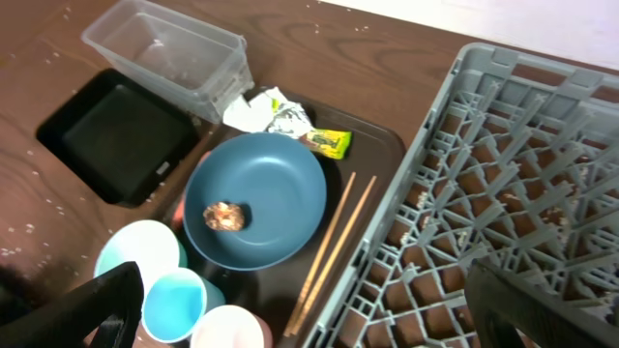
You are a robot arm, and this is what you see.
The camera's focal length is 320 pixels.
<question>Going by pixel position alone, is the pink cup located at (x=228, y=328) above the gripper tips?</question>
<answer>No.</answer>
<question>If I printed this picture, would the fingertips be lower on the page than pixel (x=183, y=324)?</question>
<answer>No.</answer>
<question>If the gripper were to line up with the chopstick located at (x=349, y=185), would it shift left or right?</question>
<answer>Right, I think.</answer>
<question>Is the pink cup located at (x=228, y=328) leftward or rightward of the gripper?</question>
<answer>It's left for the pink cup located at (x=228, y=328).</answer>
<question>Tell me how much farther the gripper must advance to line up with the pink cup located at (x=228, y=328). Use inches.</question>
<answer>The pink cup located at (x=228, y=328) is 6.1 inches ahead.</answer>
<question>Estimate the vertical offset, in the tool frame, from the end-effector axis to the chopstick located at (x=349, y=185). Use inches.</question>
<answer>In the end effector's frame, the vertical correction needed to align with the chopstick located at (x=349, y=185) is 5.4 inches down.</answer>
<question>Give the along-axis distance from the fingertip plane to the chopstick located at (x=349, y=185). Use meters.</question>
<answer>Approximately 0.341 meters.</answer>
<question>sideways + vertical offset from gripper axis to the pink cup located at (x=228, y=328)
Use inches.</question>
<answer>Aligning the claw with the pink cup located at (x=228, y=328) in the tool frame takes 3.2 inches left and 8.3 inches down.</answer>
